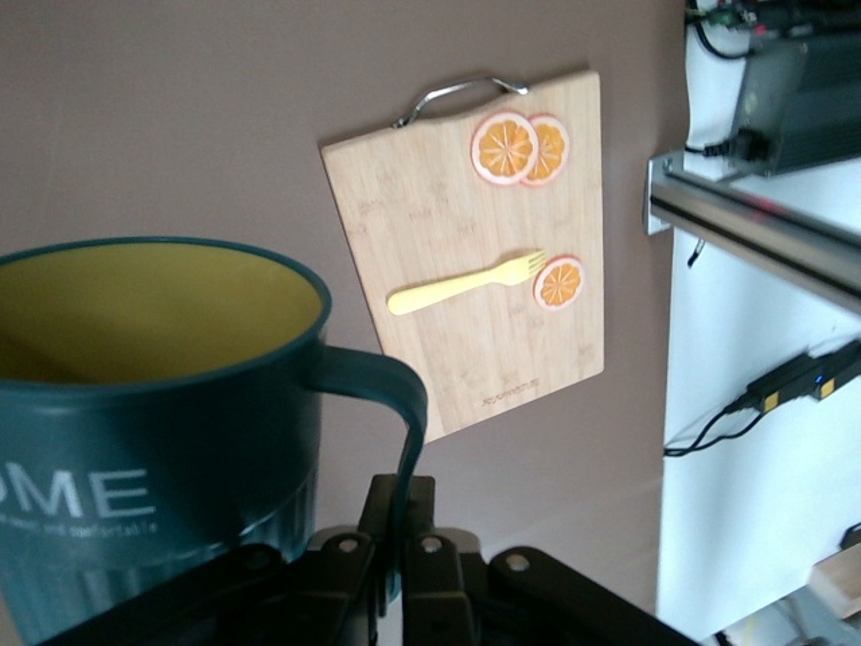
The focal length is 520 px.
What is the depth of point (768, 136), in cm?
49.6
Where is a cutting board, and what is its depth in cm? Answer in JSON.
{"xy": [425, 221], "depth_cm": 44.4}
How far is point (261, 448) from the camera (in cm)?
10.7
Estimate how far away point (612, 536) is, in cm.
85.1
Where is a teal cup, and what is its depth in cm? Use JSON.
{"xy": [168, 364], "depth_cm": 15.8}
